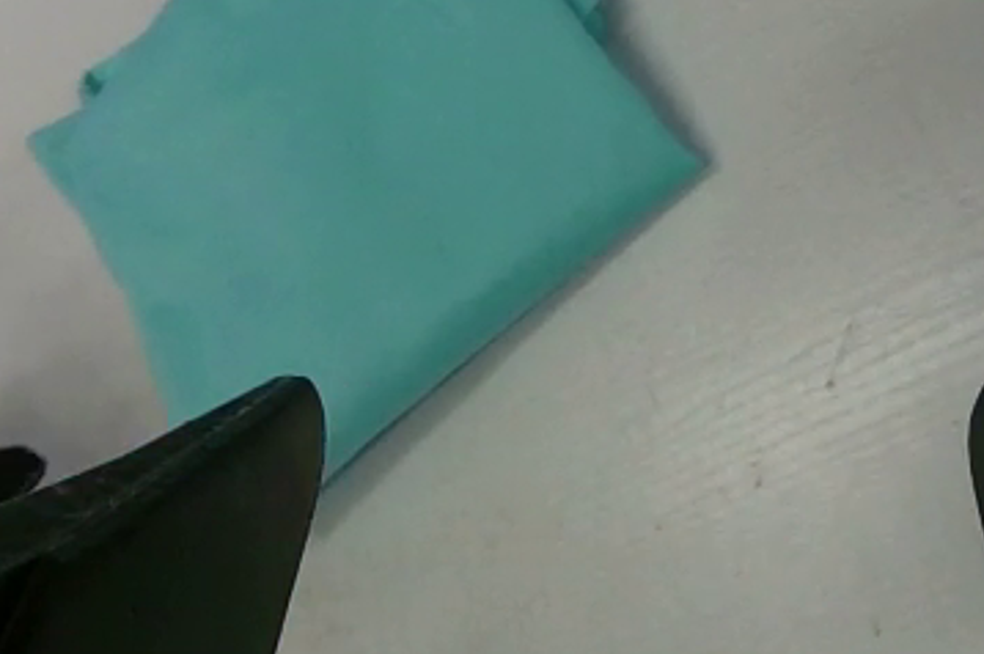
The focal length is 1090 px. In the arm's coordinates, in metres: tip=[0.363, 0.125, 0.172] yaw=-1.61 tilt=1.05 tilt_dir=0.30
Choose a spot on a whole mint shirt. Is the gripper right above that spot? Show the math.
Whole mint shirt: at (364, 122)
Going straight down, the gripper lands at: (941, 372)
Error right in the image ≈ -0.192 m
Error up in the image ≈ 0.085 m
Image right, in the arm's axes = (cos(yaw), sin(yaw)) = (cos(-1.61), sin(-1.61)) = (-0.039, -0.999)
Image up, in the arm's axes = (-sin(yaw), cos(yaw)) = (0.999, -0.039)
Move = error right × image right + error up × image up = -0.192 × (-0.039, -0.999) + 0.085 × (0.999, -0.039) = (0.092, 0.188) m
Target = tip + move = (0.363, 0.125) + (0.092, 0.188) = (0.455, 0.313) m
Length of the move = √(0.092² + 0.188²) = 0.209 m
Lined up (within 0.02 m)? 0.209 ≥ 0.02, so no
